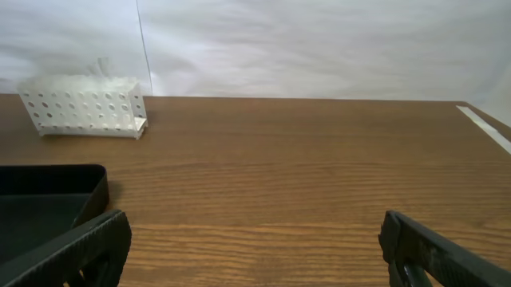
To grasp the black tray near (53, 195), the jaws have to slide left.
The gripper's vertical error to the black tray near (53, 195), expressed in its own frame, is 143 mm down.
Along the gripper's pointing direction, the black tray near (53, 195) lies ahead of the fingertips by 188 mm.
